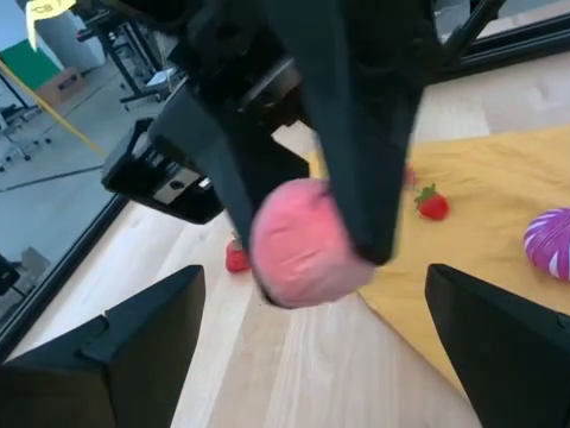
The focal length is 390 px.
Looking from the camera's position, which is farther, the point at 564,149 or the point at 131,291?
the point at 131,291

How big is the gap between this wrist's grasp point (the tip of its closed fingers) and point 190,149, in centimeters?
6.2

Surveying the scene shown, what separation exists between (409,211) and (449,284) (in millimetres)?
289

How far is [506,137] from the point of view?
0.400 metres

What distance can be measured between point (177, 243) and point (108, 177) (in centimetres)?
33.9

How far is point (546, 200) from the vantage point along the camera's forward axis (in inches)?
12.53

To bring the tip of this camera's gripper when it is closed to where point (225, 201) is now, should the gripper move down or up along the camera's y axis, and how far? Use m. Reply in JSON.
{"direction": "up", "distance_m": 0.024}

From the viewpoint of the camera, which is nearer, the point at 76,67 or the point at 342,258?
the point at 342,258

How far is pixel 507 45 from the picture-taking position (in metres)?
0.532

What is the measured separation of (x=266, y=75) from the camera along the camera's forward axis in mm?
140

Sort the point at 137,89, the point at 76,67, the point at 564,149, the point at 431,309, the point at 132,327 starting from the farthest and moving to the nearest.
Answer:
the point at 76,67
the point at 137,89
the point at 564,149
the point at 431,309
the point at 132,327

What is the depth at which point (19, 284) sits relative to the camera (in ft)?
6.757

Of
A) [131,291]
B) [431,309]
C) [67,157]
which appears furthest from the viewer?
[67,157]

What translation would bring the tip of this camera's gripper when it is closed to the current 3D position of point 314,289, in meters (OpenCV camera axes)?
(-0.003, -0.003, -0.024)

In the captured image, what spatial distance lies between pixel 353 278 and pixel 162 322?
0.136 ft

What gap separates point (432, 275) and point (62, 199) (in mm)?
3415

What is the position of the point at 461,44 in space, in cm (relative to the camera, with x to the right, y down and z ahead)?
(23.9, -22.9, 51.8)

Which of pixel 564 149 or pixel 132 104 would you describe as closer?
pixel 564 149

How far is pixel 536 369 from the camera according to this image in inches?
2.65

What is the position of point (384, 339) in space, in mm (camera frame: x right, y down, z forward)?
(74, 94, 286)

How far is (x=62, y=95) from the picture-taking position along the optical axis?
5146 mm

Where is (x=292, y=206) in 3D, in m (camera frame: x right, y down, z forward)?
(0.002, -0.002, 0.088)

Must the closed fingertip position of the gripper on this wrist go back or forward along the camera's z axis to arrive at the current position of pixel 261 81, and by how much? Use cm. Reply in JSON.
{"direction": "forward", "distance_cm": 3.1}

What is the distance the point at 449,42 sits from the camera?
20.76 inches

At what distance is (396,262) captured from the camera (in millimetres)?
328

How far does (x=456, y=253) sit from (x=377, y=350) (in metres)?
0.104

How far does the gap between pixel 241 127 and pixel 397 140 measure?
5.5 cm
